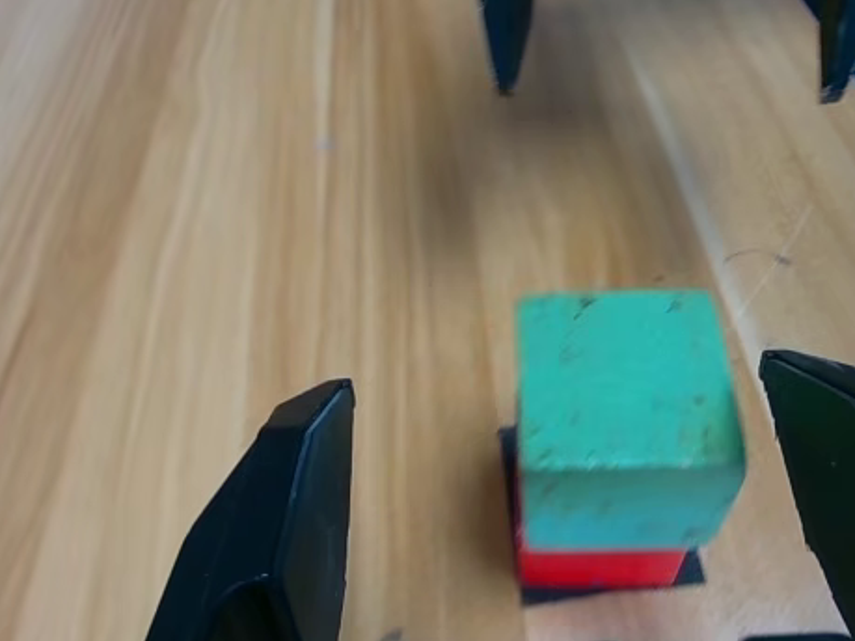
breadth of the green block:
4 cm.
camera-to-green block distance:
13 cm.
